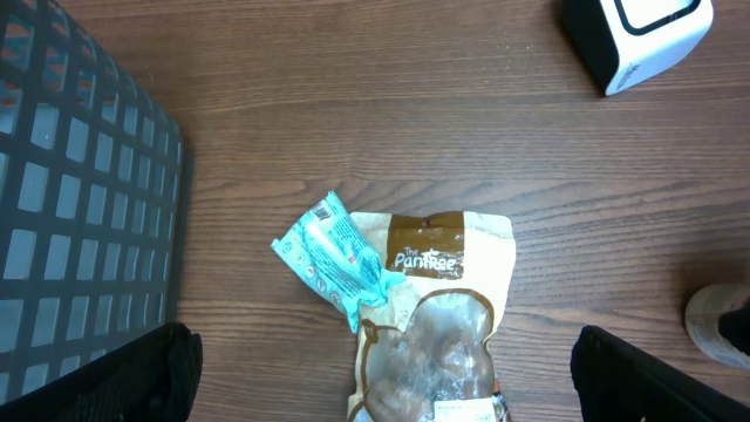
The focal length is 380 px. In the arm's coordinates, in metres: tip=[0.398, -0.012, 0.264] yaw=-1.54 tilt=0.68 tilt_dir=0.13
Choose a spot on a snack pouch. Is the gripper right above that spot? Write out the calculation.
Snack pouch: at (425, 368)
Going straight down, the gripper lands at: (395, 311)
Gap right in the picture ≈ 0.025 m
Gap up in the picture ≈ -0.046 m
Picture right, in the arm's axes = (cos(yaw), sin(yaw)) = (cos(-1.54), sin(-1.54)) = (0.031, -1.000)
Picture up, in the arm's axes = (-sin(yaw), cos(yaw)) = (1.000, 0.031)
Move = gap right × picture right + gap up × picture up = 0.025 × (0.031, -1.000) + (-0.046) × (1.000, 0.031) = (-0.045, -0.026) m
New position = tip + move = (0.398, -0.012) + (-0.045, -0.026) = (0.353, -0.038) m
Distance to move = √((-0.045)² + (-0.026)²) = 0.052 m
Lined up (within 0.02 m)? 0.052 ≥ 0.02, so no
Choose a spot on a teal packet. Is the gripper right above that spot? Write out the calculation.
Teal packet: at (324, 250)
Going straight down, the gripper lands at: (395, 311)
Gap right in the picture ≈ -0.063 m
Gap up in the picture ≈ 0.051 m
Picture right, in the arm's axes = (cos(yaw), sin(yaw)) = (cos(-1.54), sin(-1.54)) = (0.031, -1.000)
Picture up, in the arm's axes = (-sin(yaw), cos(yaw)) = (1.000, 0.031)
Move = gap right × picture right + gap up × picture up = -0.063 × (0.031, -1.000) + 0.051 × (1.000, 0.031) = (0.049, 0.065) m
New position = tip + move = (0.398, -0.012) + (0.049, 0.065) = (0.447, 0.053) m
Distance to move = √(0.049² + 0.065²) = 0.081 m
Lined up (within 0.02 m)? 0.081 ≥ 0.02, so no
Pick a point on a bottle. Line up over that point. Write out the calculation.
Bottle: at (717, 312)
Going straight down, the gripper lands at: (395, 311)
Gap right in the picture ≈ 0.258 m
Gap up in the picture ≈ 0.002 m
Picture right, in the arm's axes = (cos(yaw), sin(yaw)) = (cos(-1.54), sin(-1.54)) = (0.031, -1.000)
Picture up, in the arm's axes = (-sin(yaw), cos(yaw)) = (1.000, 0.031)
Move = gap right × picture right + gap up × picture up = 0.258 × (0.031, -1.000) + 0.002 × (1.000, 0.031) = (0.010, -0.258) m
New position = tip + move = (0.398, -0.012) + (0.010, -0.258) = (0.408, -0.270) m
Distance to move = √(0.010² + (-0.258)²) = 0.258 m
Lined up before the move (within 0.02 m)? 0.258 ≥ 0.02, so no
